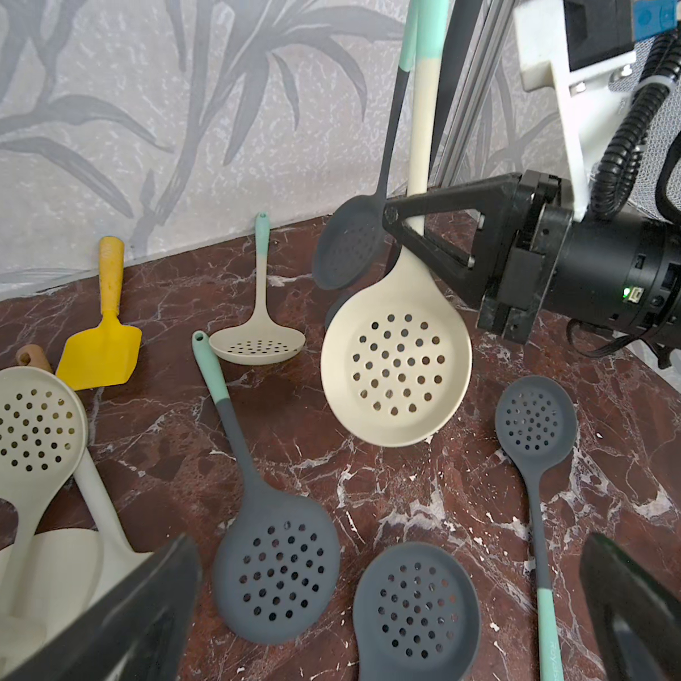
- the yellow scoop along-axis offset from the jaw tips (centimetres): 28.8
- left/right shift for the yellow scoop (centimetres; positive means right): -30.3
